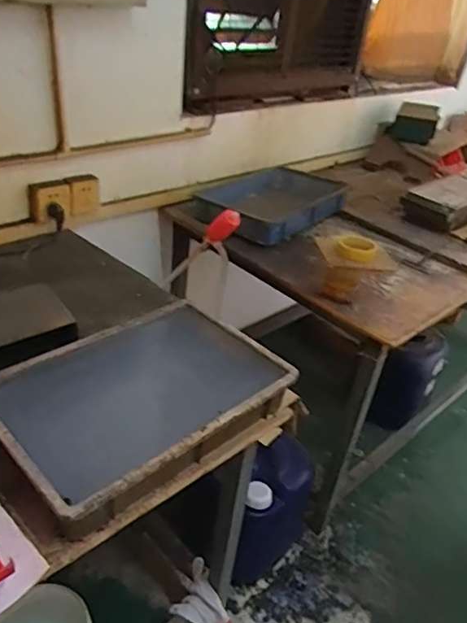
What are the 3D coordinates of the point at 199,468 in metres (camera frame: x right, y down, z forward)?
(-0.052, 0.241, 0.833)

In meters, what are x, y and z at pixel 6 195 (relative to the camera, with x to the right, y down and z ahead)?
(-0.533, -0.271, 1.269)

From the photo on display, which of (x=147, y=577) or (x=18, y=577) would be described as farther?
(x=147, y=577)

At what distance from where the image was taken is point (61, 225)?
1.386m

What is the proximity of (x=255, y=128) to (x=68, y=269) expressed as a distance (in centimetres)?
84.4

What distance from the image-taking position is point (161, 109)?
151.6cm

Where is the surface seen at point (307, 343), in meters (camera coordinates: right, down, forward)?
(0.391, 0.171, 2.890)

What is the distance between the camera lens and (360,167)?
238.8cm

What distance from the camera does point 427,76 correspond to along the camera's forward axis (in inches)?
101.92

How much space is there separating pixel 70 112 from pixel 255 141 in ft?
2.138

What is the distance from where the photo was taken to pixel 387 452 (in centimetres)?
178.3

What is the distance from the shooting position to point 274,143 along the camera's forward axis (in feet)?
6.008

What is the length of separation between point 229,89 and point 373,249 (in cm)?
76.0

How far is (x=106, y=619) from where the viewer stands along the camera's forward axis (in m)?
1.465

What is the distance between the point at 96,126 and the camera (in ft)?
4.642

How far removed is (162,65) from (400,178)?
4.199 ft

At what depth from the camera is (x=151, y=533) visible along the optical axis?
1.503 m

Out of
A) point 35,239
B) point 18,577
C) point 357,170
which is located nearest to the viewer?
point 18,577

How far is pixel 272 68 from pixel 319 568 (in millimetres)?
1572

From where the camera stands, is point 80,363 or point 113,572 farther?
point 113,572

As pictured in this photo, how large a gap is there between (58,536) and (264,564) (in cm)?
102.4

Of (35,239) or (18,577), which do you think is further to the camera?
(35,239)

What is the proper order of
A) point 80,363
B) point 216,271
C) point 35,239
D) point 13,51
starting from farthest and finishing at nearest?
point 216,271 → point 35,239 → point 13,51 → point 80,363
